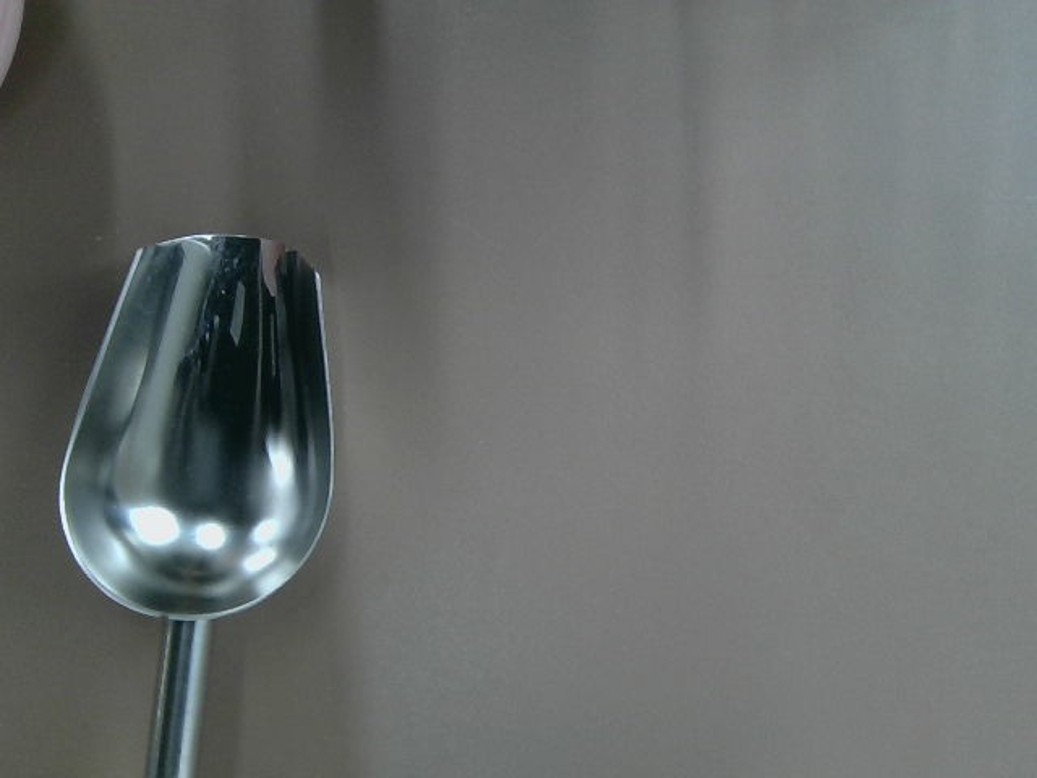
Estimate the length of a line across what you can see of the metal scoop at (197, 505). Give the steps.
Physical size ~ 9.4 cm
Opposite edges: (64, 469), (317, 538)
Apparent size = sqrt((317 - 64)**2 + (538 - 469)**2) = 262 px
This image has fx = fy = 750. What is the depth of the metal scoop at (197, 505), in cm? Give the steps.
Distance = focal length * physical size / apparent size = 750 * 9.4 / 262 = 26.9 cm
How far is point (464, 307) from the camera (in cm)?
31.6
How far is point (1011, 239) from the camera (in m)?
0.33
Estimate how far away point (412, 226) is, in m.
0.31
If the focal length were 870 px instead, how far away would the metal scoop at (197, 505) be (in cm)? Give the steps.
Distance = focal length * physical size / apparent size = 870 * 9.4 / 262 = 31.2 cm
